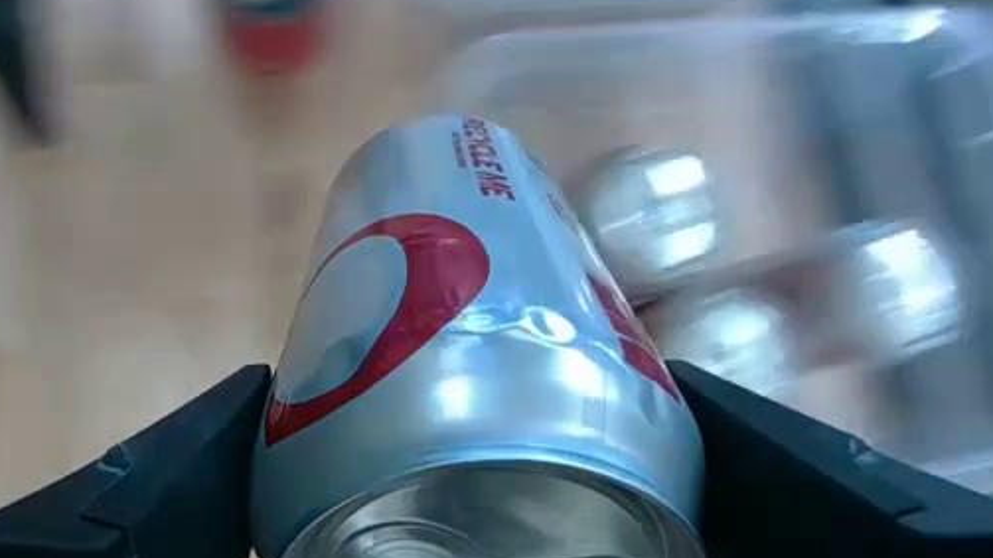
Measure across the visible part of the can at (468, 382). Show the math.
Real size: about 5.6 cm
Edges: (275, 382), (672, 382)
Size in pixels = 672 - 275 = 397 px
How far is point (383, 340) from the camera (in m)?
0.087
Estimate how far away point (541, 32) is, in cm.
23.4
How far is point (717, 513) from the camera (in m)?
0.091
